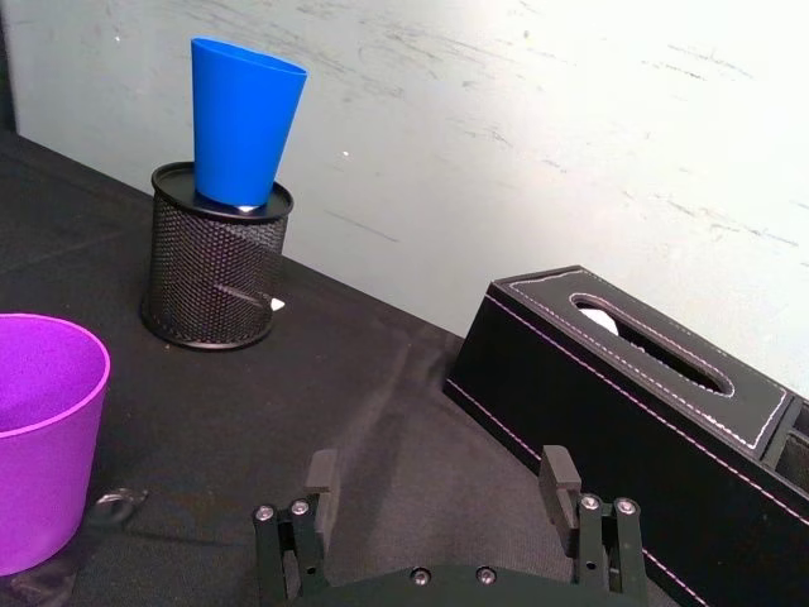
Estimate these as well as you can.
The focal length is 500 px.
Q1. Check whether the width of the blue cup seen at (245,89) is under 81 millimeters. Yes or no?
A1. yes

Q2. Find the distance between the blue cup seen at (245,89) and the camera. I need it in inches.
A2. 10.2 inches

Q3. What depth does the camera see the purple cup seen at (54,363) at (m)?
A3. 0.194 meters

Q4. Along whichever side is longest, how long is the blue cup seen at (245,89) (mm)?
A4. 93 millimeters

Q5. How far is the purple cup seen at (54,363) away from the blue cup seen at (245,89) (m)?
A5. 0.160 meters

